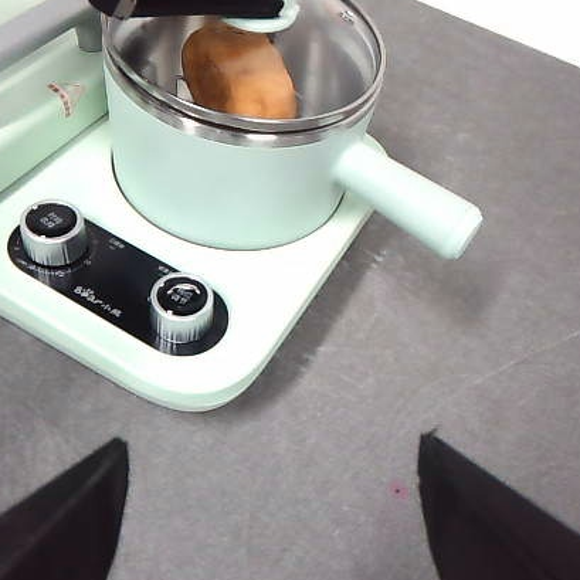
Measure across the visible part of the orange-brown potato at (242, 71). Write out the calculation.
Actual span ≈ 7.1 cm
Edges: (181, 57), (293, 84)
Span in pixels = √((293 - 181)² + (84 - 57)²) = 115 px
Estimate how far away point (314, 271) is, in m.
0.384
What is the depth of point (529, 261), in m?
0.496
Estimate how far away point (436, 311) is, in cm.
45.3
